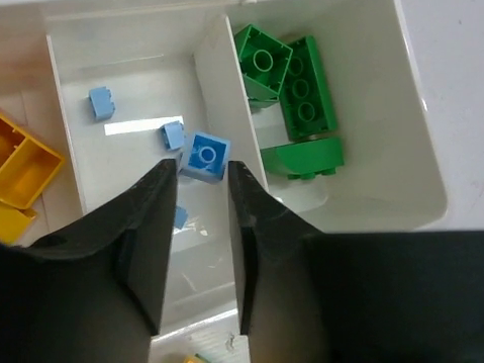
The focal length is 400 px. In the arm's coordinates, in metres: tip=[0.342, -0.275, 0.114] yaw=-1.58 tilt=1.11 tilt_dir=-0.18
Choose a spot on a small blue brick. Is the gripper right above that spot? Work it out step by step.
Small blue brick: pixel (183, 218)
Going straight down, the gripper lands at: (205, 169)
Error right in the picture ≈ 0.011 m, after correcting for the viewing angle (in raw pixels, the point is left of the landing spot)
Error up in the picture ≈ -0.022 m
Picture right, in the arm's axes = (cos(yaw), sin(yaw)) = (cos(-1.58), sin(-1.58)) = (-0.009, -1.000)
Picture up, in the arm's axes = (-sin(yaw), cos(yaw)) = (1.000, -0.009)
Move = error right × picture right + error up × picture up = 0.011 × (-0.009, -1.000) + (-0.022) × (1.000, -0.009) = (-0.022, -0.011) m
Target = tip + move = (0.342, -0.275) + (-0.022, -0.011) = (0.320, -0.286) m
Distance to move = √((-0.022)² + (-0.011)²) = 0.025 m
Lined up (within 0.02 m)? 0.025 ≥ 0.02, so no
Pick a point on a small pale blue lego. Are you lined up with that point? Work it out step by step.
Small pale blue lego: pixel (100, 95)
Going straight down, the gripper lands at: (205, 169)
Error right in the picture ≈ -0.038 m
Error up in the picture ≈ 0.048 m
Picture right, in the arm's axes = (cos(yaw), sin(yaw)) = (cos(-1.58), sin(-1.58)) = (-0.009, -1.000)
Picture up, in the arm's axes = (-sin(yaw), cos(yaw)) = (1.000, -0.009)
Move = error right × picture right + error up × picture up = -0.038 × (-0.009, -1.000) + 0.048 × (1.000, -0.009) = (0.048, 0.038) m
Target = tip + move = (0.342, -0.275) + (0.048, 0.038) = (0.390, -0.237) m
Distance to move = √(0.048² + 0.038²) = 0.061 m
Lined up (within 0.02 m)? 0.061 ≥ 0.02, so no
